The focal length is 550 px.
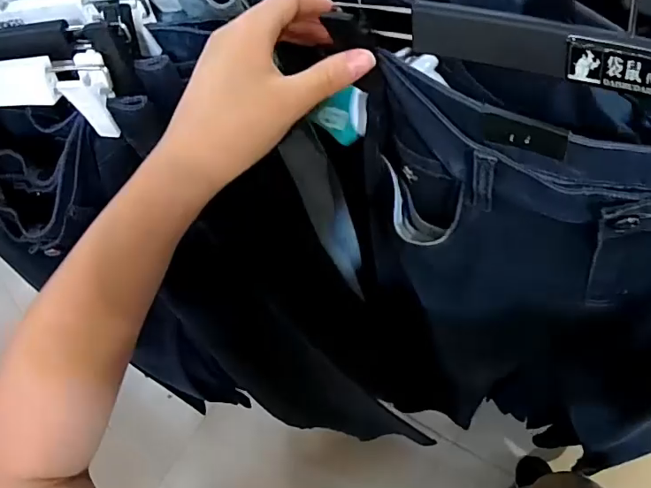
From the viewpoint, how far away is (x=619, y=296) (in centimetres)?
36.2

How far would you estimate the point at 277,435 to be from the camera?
1.252 m

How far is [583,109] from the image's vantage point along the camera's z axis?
0.264 m

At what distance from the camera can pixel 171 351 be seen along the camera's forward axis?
869 millimetres

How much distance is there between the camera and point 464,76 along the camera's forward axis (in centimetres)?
32.2

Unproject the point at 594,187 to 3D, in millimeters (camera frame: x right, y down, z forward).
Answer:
(143, -29, 264)

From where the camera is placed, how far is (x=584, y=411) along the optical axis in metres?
0.524

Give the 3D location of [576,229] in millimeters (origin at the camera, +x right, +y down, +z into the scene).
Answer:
(153, -7, 309)

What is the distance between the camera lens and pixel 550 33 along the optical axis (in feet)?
0.730

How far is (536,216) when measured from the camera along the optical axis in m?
0.313

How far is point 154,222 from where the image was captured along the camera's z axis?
26.2 centimetres
